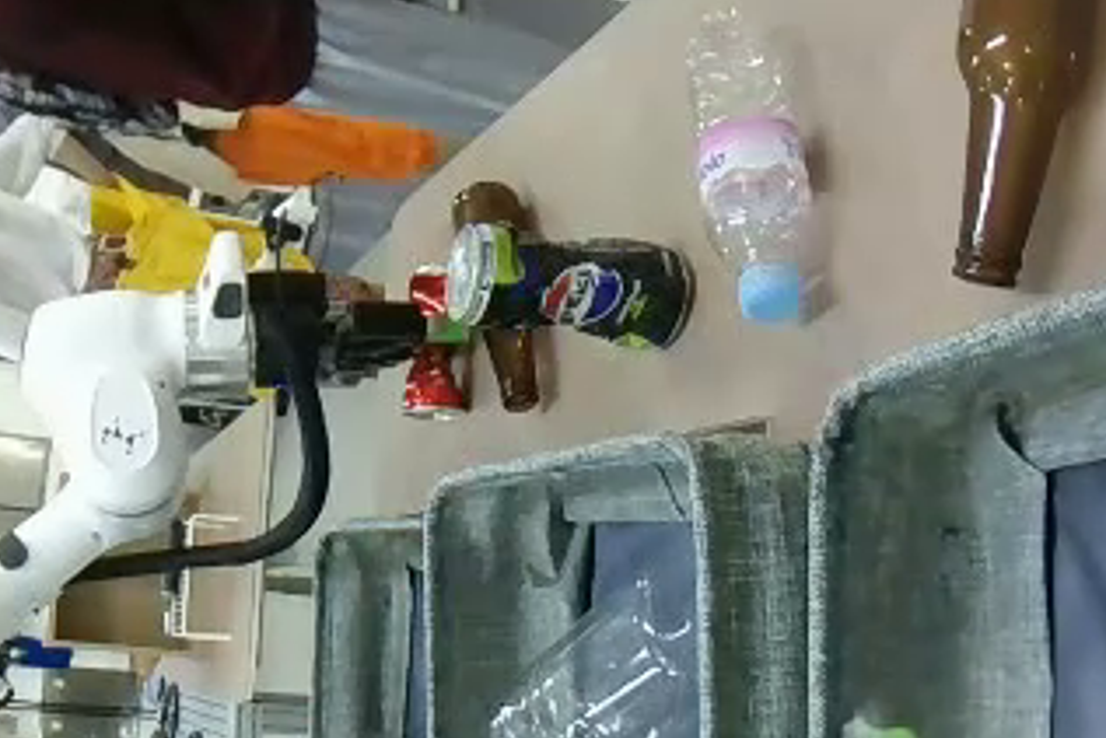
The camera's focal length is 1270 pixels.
> What is the length of the dark can at (614, 292) at its widest or tallest, whichever is longer? Use mm.
139
> Does the dark can at (614, 292) fit in 20mm of space side to side? (Y/N)
N
> Tell me the distance from the viewpoint to the dark can at (614, 292). Use mm.
701
